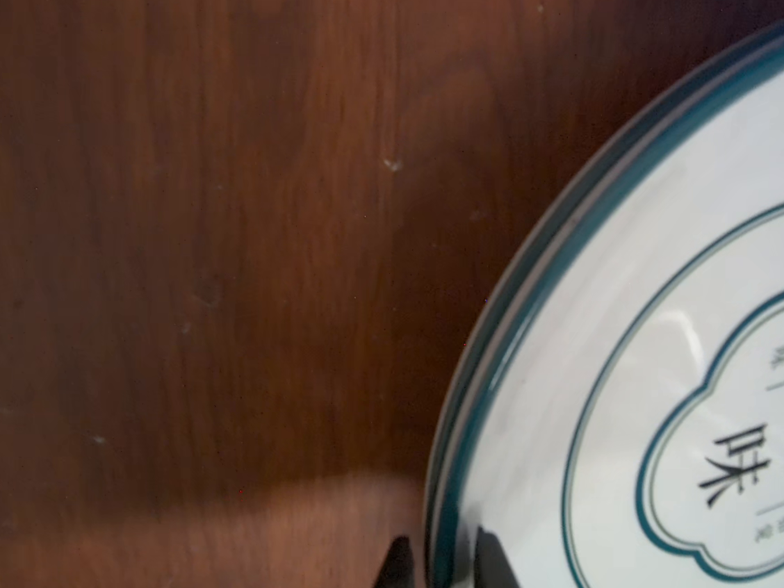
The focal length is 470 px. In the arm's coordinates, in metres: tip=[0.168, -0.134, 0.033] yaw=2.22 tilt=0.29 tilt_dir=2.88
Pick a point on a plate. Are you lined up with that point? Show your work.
Plate: at (775, 436)
Where the gripper would land: (442, 561)
Gap right in the picture ≈ 0.097 m
Gap up in the picture ≈ 0.003 m
Picture right, in the arm's axes = (cos(yaw), sin(yaw)) = (cos(2.22), sin(2.22)) = (-0.605, 0.797)
Picture up, in the arm's axes = (-sin(yaw), cos(yaw)) = (-0.797, -0.605)
Move = gap right * picture right + gap up * picture up = 0.097 * (-0.605, 0.797) + 0.003 * (-0.797, -0.605) = (-0.061, 0.075) m
Target = tip + move = (0.168, -0.134) + (-0.061, 0.075) = (0.107, -0.059) m
Length of the move = sqrt((-0.061)^2 + 0.075^2) = 0.097 m
Lined up (within 0.02 m)? 0.097 >= 0.02, so no
